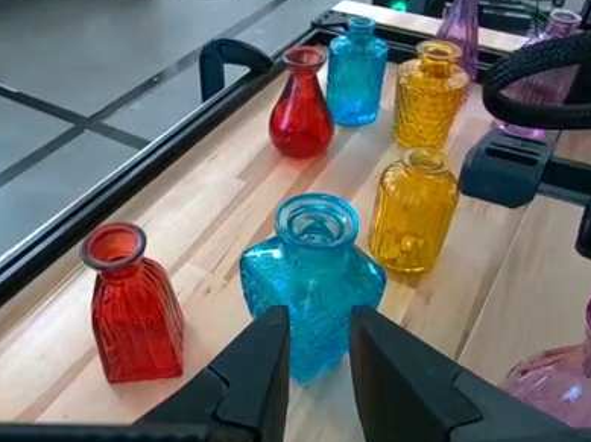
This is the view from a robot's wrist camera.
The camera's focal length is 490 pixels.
Which side of the red vase @ 137,315, right or left in the camera view, faces away from the yellow vase @ 418,193? Left
In a Cartesian frame with y pointing up over the image, would subtracting the y of the red vase @ 137,315 from the y of the yellow vase @ 418,193 give a positive or negative number? Positive
Which horizontal direction in the camera image points from the red vase @ 137,315 toward the yellow vase @ 418,193: left or right? Right
